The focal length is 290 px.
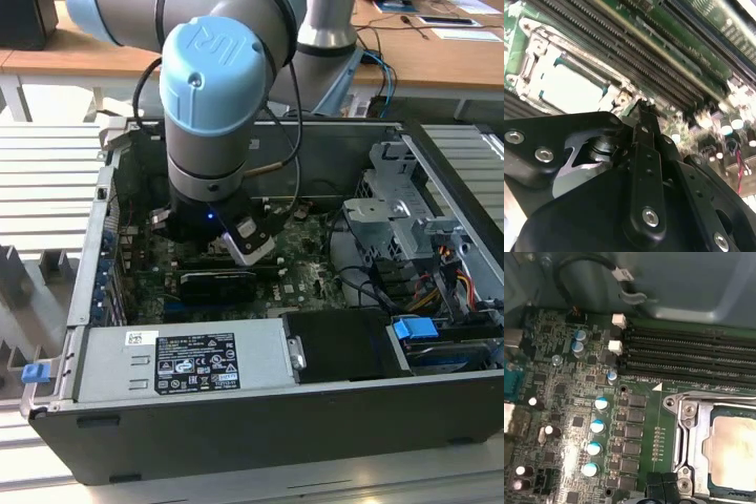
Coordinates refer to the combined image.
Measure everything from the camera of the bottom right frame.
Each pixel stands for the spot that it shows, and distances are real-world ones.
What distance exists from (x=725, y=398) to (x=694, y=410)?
0.077 feet

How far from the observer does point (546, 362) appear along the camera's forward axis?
20.4 cm

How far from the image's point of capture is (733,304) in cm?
18.6

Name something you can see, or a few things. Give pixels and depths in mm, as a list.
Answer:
- motherboard (557,408): 193 mm

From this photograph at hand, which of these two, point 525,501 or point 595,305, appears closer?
point 525,501

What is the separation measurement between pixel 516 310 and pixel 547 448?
9.8 cm

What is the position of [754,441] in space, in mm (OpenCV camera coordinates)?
(77, 39, 173)

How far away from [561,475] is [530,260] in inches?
5.02

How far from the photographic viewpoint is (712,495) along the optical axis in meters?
0.168

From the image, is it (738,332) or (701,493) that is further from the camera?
(738,332)

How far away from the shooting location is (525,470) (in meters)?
0.170

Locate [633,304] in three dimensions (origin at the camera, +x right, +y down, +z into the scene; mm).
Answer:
(2, -52, 201)

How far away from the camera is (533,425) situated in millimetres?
189

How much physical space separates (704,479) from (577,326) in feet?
0.449

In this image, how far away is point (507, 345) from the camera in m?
0.181

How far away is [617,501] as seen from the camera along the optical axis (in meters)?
0.173

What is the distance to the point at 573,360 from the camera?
0.669ft

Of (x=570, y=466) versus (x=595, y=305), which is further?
(x=595, y=305)
